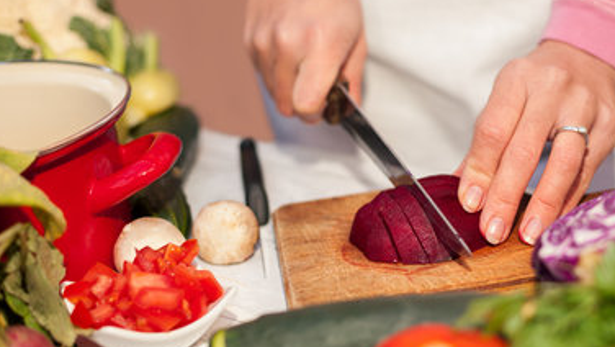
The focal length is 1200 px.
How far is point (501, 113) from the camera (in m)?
0.93
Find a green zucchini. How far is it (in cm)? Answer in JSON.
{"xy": [327, 331], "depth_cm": 71.8}
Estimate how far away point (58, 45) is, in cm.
112.2
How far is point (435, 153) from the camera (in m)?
1.22
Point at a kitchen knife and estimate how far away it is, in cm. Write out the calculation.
Position in the image: (388, 162)
Edges: (329, 92), (468, 256)
Span in the image = √((468 − 329)² + (256 − 92)²) = 215 px
True span ≈ 17.9 cm
Distance from the camera = focal length × true span ÷ span in the image = 1200 × 17.9 ÷ 215 = 99.9 cm
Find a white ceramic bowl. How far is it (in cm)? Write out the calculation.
Position in the image: (159, 339)
Edges: (94, 342), (233, 297)
Span in the image = √((233 − 94)² + (342 − 297)²) = 146 px
True span ≈ 9.3 cm
Distance from the camera = focal length × true span ÷ span in the image = 1200 × 9.3 ÷ 146 = 76.4 cm
